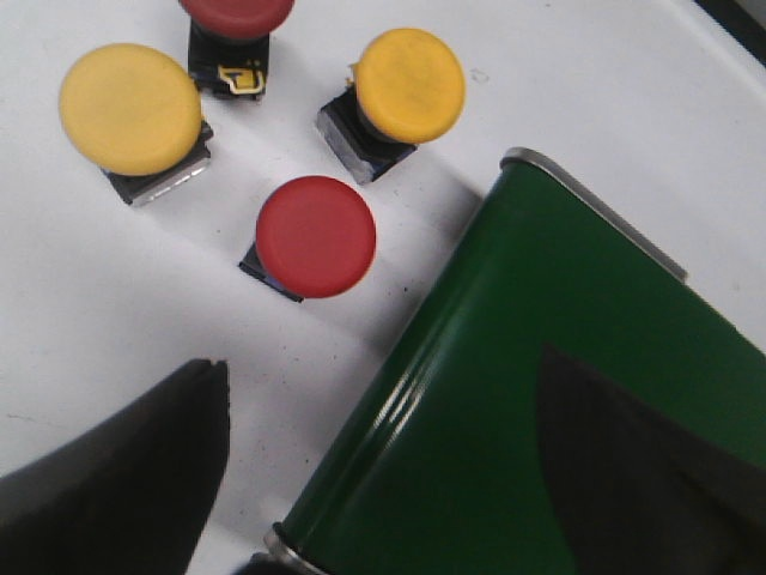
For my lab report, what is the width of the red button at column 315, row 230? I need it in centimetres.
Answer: 3.8cm
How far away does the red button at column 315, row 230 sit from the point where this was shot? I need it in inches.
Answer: 7.2in
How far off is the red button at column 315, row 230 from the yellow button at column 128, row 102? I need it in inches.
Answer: 2.5in
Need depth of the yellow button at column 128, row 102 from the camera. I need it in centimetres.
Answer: 17.0cm
